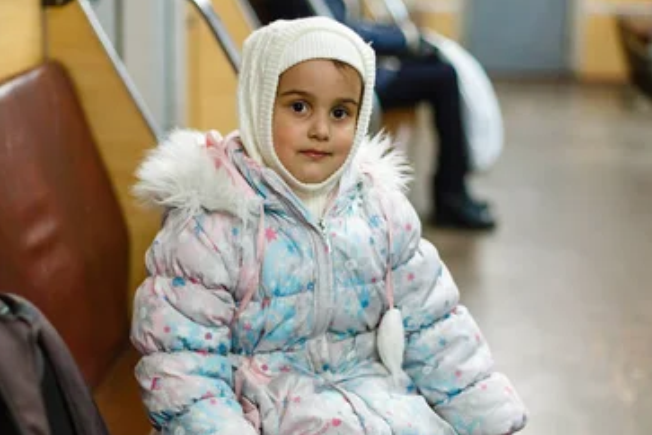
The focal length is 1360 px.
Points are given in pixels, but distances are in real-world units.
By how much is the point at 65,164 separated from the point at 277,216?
798 millimetres

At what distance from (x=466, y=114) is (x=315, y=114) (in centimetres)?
430

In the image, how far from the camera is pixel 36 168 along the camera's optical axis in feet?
8.88

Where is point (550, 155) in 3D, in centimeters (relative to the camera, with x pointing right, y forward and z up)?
(134, 822, 37)

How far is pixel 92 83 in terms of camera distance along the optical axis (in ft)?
10.4

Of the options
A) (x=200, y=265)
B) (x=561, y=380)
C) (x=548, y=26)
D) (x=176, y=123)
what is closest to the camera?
(x=200, y=265)

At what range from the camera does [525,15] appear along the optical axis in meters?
11.7

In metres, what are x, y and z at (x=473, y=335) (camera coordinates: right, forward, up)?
(0.26, 2.41, -0.21)

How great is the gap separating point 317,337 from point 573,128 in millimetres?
7139

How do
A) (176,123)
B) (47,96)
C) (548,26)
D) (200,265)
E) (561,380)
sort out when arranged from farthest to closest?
(548,26) → (176,123) → (561,380) → (47,96) → (200,265)

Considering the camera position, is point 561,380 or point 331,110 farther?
point 561,380

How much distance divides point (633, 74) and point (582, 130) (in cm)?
221

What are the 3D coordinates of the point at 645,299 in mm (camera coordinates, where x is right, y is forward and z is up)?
(1204, 5189, -309)

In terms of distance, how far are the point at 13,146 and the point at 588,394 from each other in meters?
2.16

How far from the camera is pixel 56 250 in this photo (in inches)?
106

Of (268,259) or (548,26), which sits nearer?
(268,259)

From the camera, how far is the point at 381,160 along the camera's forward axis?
8.01ft

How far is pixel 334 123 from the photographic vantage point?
7.47 ft

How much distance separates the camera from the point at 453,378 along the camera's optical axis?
233 centimetres

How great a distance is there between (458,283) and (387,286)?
3.11 meters

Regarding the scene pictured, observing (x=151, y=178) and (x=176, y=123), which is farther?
(x=176, y=123)

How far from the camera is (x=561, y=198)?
7012 mm

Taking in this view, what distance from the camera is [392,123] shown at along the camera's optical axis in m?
6.51
